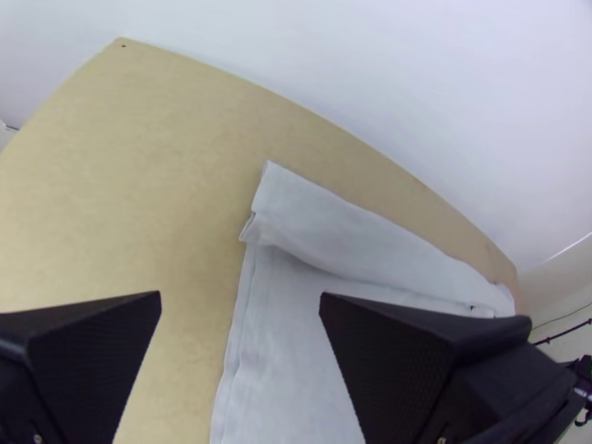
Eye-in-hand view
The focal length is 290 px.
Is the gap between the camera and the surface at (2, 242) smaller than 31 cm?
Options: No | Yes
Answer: Yes
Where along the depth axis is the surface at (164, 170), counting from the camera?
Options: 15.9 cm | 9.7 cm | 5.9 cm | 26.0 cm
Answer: 26.0 cm
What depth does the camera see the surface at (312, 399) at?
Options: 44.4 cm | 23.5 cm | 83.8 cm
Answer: 23.5 cm
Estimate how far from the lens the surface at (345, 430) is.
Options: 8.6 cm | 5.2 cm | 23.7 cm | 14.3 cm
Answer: 23.7 cm
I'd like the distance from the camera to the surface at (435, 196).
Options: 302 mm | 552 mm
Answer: 552 mm
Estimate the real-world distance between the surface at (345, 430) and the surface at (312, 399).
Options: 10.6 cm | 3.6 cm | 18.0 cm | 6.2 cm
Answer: 6.2 cm
